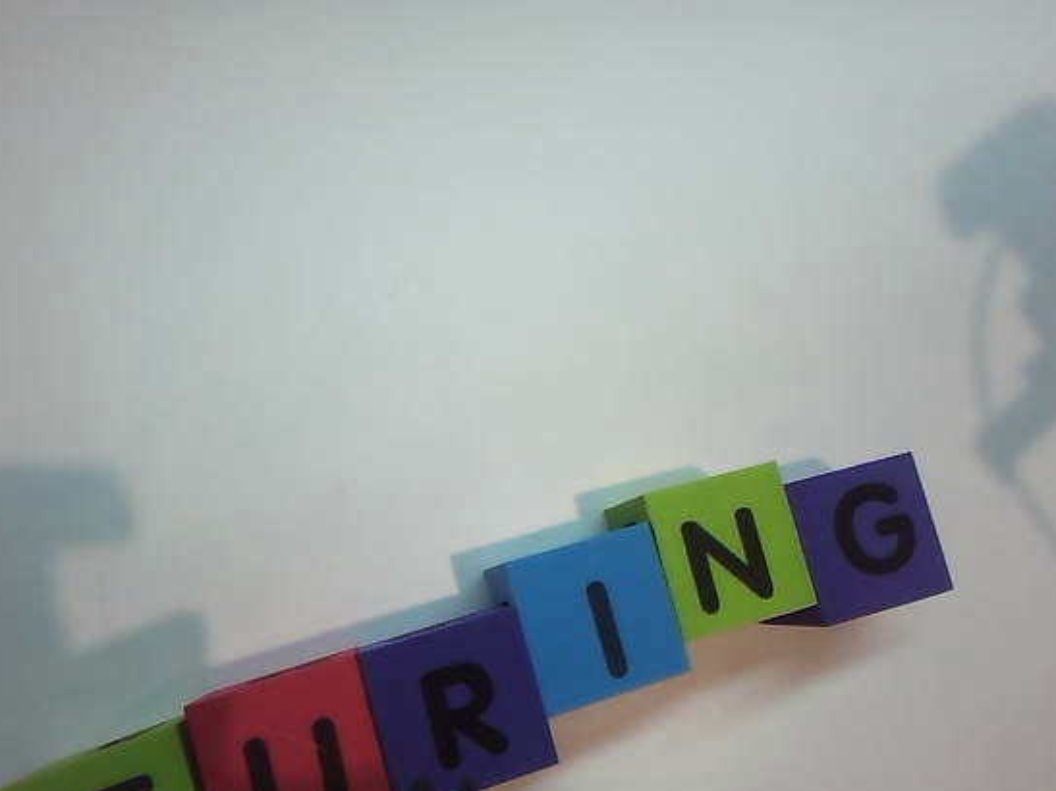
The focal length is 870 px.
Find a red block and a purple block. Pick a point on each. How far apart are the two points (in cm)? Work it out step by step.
Red block: at (286, 741), depth ≈ 25.8 cm
Purple block: at (454, 693), depth ≈ 26.8 cm
Difference in the image plane ≈ 5.0 cm
Depth difference = 26.8 - 25.8 = 1.0 cm
Straight-line distance = sqrt(difference in the image plane^2 + depth difference^2) = sqrt(5.0^2 + 1.0^2) = 5.1 cm
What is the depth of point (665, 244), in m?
0.360
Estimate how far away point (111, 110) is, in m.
0.329
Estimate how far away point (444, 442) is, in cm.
33.1
